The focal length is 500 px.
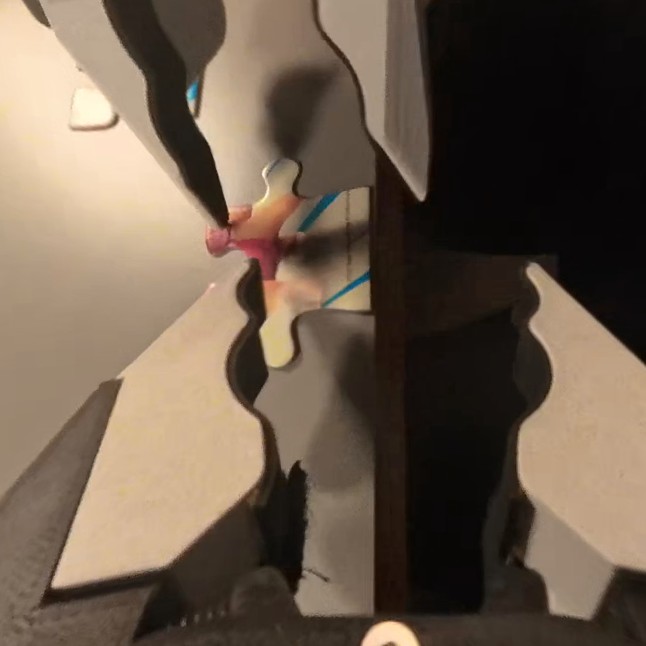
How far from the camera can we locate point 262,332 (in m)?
0.16

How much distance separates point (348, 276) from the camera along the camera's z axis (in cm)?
15.4

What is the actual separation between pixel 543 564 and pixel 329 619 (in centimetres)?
3.3

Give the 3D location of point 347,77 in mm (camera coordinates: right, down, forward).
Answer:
(10, -83, 168)

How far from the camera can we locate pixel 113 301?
0.19 metres

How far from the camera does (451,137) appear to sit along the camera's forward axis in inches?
10.72

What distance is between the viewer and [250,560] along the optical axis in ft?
0.24

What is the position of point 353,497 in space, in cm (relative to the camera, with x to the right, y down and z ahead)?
(1.0, 4.8, 14.0)

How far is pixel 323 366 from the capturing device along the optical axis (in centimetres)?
15.1

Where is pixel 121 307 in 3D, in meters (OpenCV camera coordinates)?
(-0.067, -0.006, 0.186)

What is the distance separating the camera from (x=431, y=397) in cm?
14.8

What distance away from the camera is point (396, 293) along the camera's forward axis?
152 millimetres

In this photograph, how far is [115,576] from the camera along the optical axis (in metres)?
0.07
